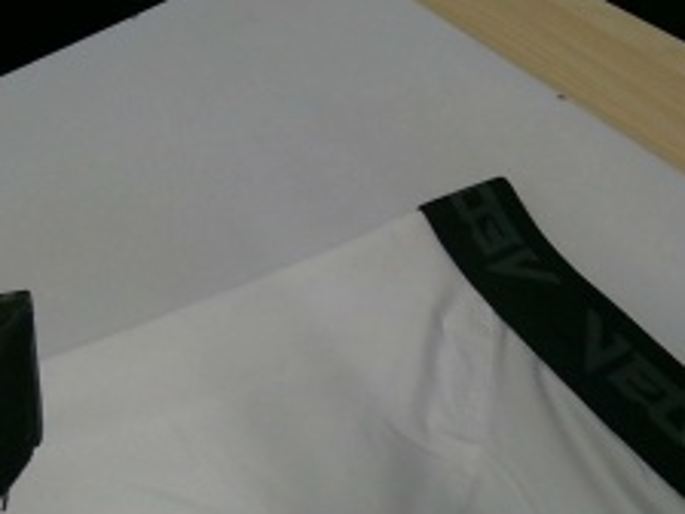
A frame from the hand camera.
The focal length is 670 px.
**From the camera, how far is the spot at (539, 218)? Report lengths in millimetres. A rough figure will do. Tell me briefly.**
Around 262 mm.

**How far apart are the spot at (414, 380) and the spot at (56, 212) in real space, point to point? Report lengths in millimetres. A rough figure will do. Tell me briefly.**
Roughly 172 mm.

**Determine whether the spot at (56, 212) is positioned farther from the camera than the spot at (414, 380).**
yep

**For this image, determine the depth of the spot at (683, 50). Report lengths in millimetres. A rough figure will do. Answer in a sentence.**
The depth is 351 mm.

